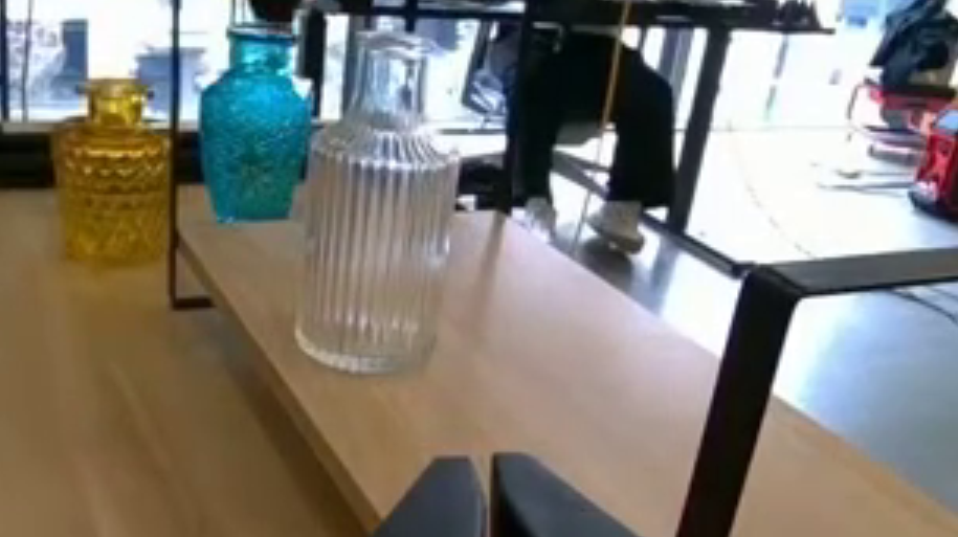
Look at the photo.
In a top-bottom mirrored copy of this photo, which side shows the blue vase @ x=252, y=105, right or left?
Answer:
left
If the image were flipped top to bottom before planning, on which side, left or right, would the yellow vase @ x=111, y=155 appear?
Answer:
left
